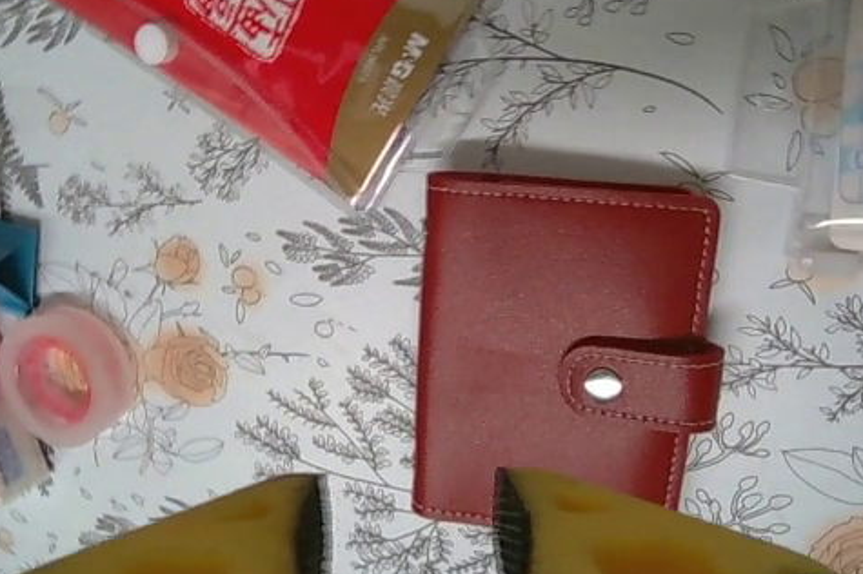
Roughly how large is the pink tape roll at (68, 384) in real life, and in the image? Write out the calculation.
True size ~ 4.9 cm
Opposite edges: (26, 318), (103, 429)
Apparent size = sqrt((103 - 26)**2 + (429 - 318)**2) = 135 px
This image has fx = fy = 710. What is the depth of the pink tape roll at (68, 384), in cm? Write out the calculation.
Depth = focal length * true size / apparent size = 710 * 4.9 / 135 = 25.8 cm
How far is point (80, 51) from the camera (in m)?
0.240
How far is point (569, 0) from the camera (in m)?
0.191
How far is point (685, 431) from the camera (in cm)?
18.5
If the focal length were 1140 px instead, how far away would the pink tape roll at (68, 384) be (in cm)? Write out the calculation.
Depth = focal length * true size / apparent size = 1140 * 4.9 / 135 = 41.4 cm
